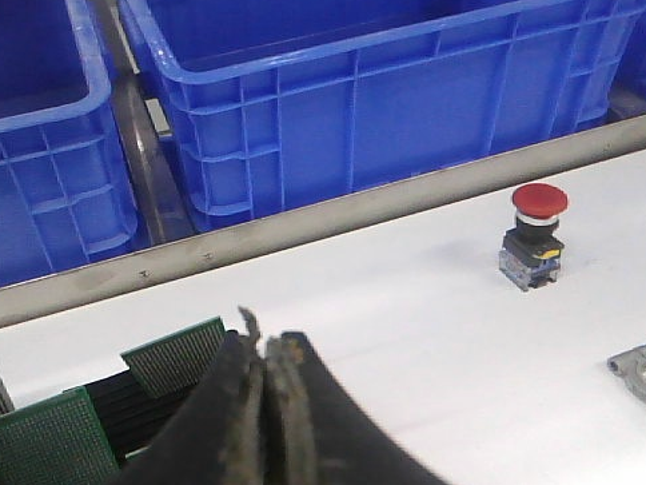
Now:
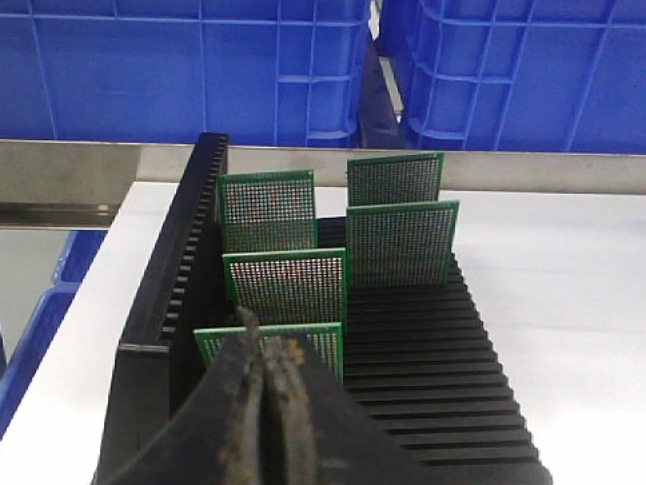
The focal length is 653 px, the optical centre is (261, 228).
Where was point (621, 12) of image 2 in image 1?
[365, 59]
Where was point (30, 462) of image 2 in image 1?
out of view
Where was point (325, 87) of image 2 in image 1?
[88, 202]
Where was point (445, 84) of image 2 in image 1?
[214, 166]
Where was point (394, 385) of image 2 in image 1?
out of view
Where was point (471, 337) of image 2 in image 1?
out of view
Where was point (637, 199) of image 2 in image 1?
[424, 218]
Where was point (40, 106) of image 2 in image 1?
out of view
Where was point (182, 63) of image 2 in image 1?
out of view
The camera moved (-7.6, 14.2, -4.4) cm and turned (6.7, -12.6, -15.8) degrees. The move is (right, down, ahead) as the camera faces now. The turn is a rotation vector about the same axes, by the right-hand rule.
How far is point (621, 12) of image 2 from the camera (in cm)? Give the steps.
Same point in image 1: (365, 59)
Lens distortion: small
With the camera's turn undone = (365, 59) rotated by (-6.7, 12.6, 15.8) degrees = (549, 185)
Parallax in y = 185 − 12 = 173 px
Pixels from centre = 185 − 228 = -43 px
Depth = (focal length × move down − pixels from centre × move ahead) ÷ parallax = (653 × 14.2 − (-43) × (-4.4)) ÷ 173 = (9272.6 − 189.2) ÷ 173 = 9083.4 ÷ 173 = 52.5 cm
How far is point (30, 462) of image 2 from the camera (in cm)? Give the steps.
Same point in image 1: out of view, so can't triangulate
Depth ≈ 32.1 cm
